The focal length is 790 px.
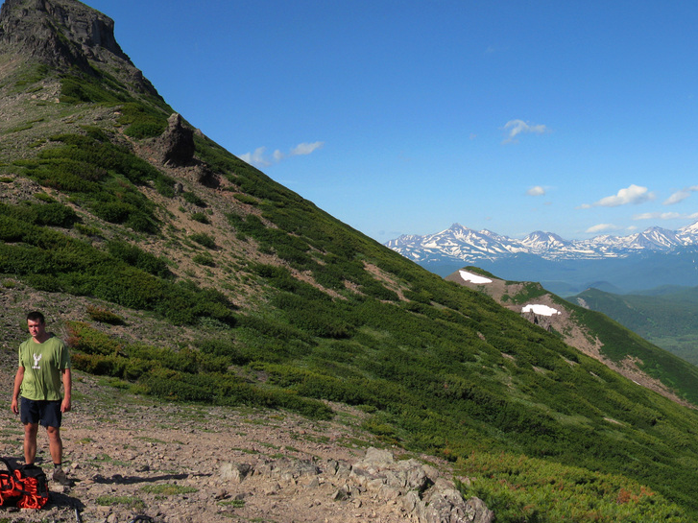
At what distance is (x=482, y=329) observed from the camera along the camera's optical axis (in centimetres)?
6293

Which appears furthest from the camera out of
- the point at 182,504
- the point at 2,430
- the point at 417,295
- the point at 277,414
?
the point at 417,295

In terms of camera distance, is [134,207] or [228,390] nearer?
[228,390]

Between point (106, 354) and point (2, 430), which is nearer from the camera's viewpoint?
point (2, 430)

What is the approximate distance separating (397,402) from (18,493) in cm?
1957

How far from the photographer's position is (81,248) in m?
47.2

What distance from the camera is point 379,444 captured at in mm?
26856

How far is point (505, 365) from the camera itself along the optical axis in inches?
2055

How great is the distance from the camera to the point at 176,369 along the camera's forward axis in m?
33.2

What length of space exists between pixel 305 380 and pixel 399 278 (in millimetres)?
36341

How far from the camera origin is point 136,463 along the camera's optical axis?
66.9 ft

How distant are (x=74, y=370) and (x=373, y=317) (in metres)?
22.9

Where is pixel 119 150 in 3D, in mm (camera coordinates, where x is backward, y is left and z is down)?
(-69123, 14868, -8245)

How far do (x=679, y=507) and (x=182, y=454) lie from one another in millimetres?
17558

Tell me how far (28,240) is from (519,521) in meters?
33.6

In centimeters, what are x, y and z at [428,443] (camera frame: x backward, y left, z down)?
(-2872, -303, 641)

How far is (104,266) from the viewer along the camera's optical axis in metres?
45.4

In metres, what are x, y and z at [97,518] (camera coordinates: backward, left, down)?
(-16.10, 3.75, 4.38)

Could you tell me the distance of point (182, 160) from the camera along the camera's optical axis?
7538cm

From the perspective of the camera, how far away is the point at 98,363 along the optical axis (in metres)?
31.3

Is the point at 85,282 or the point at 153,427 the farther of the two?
the point at 85,282

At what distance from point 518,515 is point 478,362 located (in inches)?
1176

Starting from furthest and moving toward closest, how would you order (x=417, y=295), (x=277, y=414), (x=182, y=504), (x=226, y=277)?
(x=417, y=295)
(x=226, y=277)
(x=277, y=414)
(x=182, y=504)
